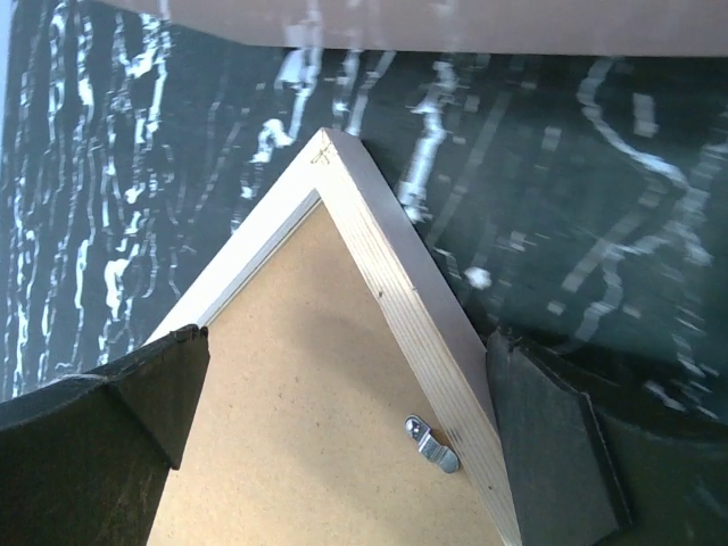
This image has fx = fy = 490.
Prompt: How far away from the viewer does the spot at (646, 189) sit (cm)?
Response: roughly 12.8 centimetres

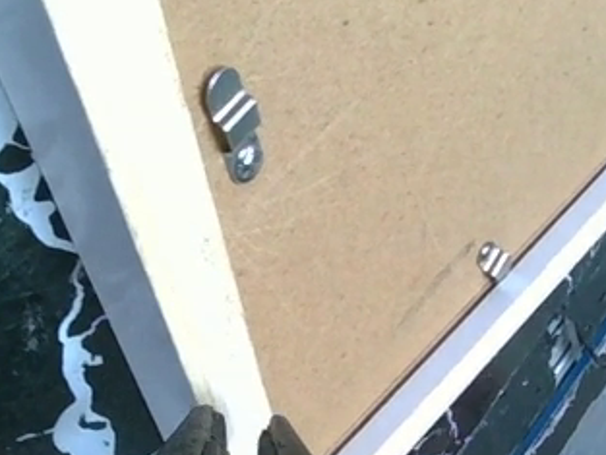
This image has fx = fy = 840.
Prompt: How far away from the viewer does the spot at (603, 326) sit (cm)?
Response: roughly 40.3 centimetres

